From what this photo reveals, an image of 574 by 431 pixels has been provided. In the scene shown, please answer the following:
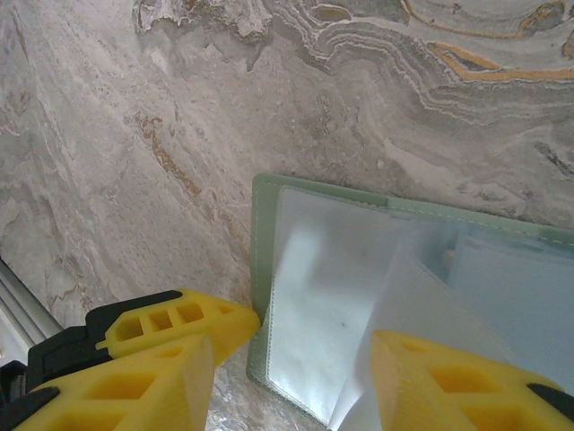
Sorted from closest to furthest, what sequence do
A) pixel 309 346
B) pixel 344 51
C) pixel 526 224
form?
pixel 526 224 → pixel 344 51 → pixel 309 346

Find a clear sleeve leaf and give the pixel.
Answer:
[421,296]

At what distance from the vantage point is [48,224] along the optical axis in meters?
0.325

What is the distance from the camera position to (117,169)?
0.765 feet

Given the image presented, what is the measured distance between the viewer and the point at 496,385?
0.064 m

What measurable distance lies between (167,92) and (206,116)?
35 mm

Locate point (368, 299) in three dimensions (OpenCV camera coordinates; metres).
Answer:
(0.030, 0.031, 0.131)

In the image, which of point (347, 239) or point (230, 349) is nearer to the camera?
point (347, 239)

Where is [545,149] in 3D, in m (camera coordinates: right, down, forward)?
(0.069, -0.018, 0.093)

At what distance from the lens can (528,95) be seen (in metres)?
0.094

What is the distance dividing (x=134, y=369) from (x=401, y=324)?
3.45 inches

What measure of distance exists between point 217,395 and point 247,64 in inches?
6.99

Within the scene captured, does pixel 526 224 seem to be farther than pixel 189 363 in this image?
Yes

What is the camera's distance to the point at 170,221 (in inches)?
8.03

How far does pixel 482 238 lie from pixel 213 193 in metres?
0.121

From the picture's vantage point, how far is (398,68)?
4.47 inches

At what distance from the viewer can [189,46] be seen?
0.173 metres

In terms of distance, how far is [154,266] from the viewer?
22.1 centimetres
